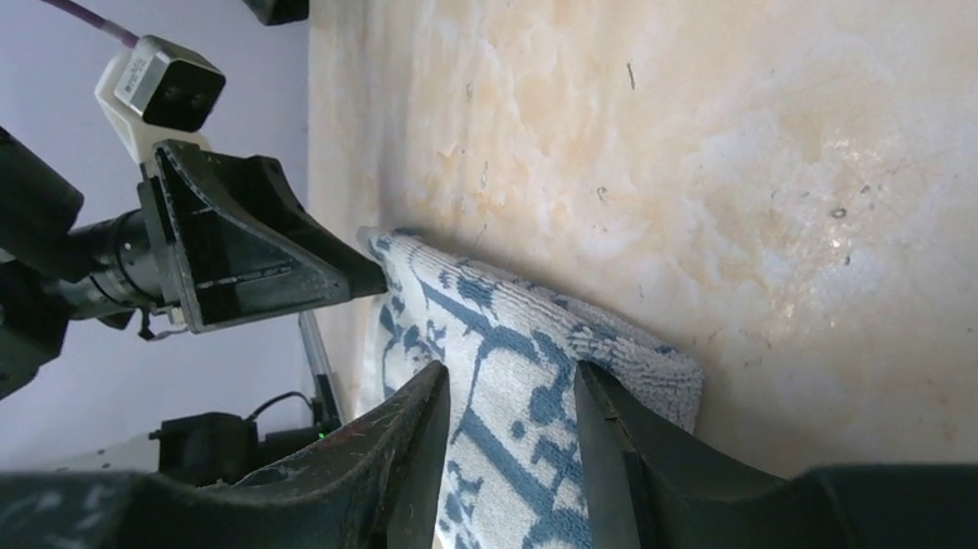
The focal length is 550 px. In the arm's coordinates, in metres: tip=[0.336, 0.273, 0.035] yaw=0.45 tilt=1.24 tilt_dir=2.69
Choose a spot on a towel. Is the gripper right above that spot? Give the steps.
Towel: at (509, 333)
Where the gripper would land: (556, 367)
Offset right in the picture ≈ -0.027 m
Offset up in the picture ≈ 0.008 m
Picture right, in the arm's axes = (cos(yaw), sin(yaw)) = (cos(0.45), sin(0.45)) = (0.900, 0.435)
Picture up, in the arm's axes = (-sin(yaw), cos(yaw)) = (-0.435, 0.900)
Move = offset right * picture right + offset up * picture up = -0.027 * (0.900, 0.435) + 0.008 * (-0.435, 0.900) = (-0.028, -0.005) m
New position = tip + move = (0.336, 0.273) + (-0.028, -0.005) = (0.308, 0.268) m
Distance to move = sqrt((-0.028)^2 + (-0.005)^2) = 0.028 m
Lined up (within 0.02 m)? 0.028 >= 0.02, so no
